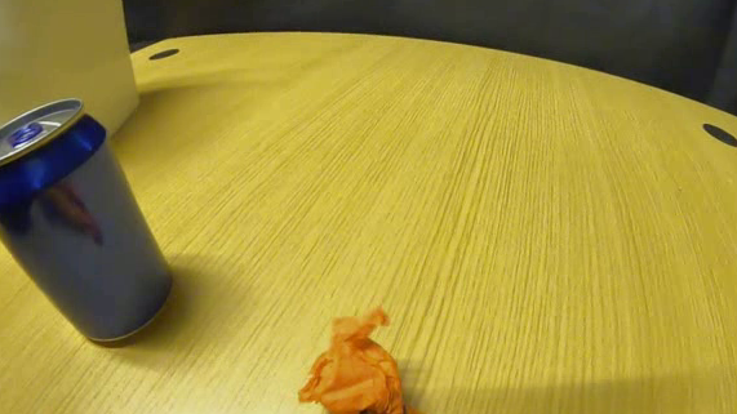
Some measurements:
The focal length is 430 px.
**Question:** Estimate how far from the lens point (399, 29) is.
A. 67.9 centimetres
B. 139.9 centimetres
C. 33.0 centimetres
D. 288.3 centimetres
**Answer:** A

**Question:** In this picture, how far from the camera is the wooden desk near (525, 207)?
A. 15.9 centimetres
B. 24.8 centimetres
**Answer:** B

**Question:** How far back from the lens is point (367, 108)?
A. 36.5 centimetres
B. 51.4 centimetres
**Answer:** A

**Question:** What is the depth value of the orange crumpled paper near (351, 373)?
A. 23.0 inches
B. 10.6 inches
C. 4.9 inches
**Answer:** C

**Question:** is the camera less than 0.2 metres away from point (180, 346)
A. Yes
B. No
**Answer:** A

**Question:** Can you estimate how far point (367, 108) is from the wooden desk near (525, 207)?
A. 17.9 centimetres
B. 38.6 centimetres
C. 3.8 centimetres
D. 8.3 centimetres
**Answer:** A

